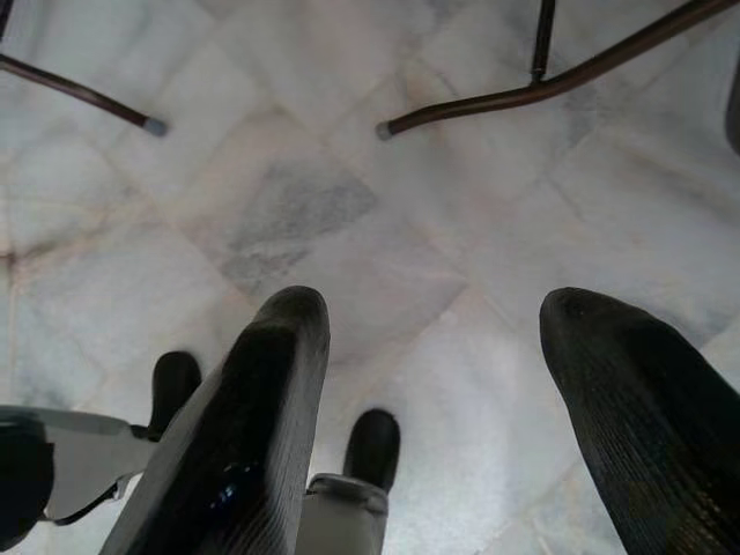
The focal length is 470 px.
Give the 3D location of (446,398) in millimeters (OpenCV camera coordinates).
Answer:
(107, 172, 654)

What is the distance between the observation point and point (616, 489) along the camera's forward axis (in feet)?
0.236

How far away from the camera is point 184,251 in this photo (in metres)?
0.723

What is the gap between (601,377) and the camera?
7.4 cm

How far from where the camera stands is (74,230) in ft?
2.444

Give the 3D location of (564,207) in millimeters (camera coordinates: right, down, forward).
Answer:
(287, -101, 687)

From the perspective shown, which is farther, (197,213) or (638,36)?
(197,213)

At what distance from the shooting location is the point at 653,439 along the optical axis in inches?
2.41

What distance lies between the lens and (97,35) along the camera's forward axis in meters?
0.834

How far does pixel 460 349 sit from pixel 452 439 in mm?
124

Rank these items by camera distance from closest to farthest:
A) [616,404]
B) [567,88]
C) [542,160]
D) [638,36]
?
[616,404], [638,36], [567,88], [542,160]

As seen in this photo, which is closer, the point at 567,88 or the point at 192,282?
the point at 567,88

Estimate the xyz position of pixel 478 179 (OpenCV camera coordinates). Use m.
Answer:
(0.162, -0.145, 0.704)

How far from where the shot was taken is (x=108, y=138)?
2.537ft

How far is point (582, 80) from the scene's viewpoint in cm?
51.4

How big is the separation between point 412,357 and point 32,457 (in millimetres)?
445

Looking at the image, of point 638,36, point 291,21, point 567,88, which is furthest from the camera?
point 291,21

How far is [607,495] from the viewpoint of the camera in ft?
0.247

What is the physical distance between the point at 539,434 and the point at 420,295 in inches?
9.81

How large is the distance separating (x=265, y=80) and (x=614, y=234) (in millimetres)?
599

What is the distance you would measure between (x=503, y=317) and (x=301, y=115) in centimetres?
44.6

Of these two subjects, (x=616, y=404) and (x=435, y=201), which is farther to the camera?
(x=435, y=201)

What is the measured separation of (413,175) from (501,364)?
30.8 centimetres
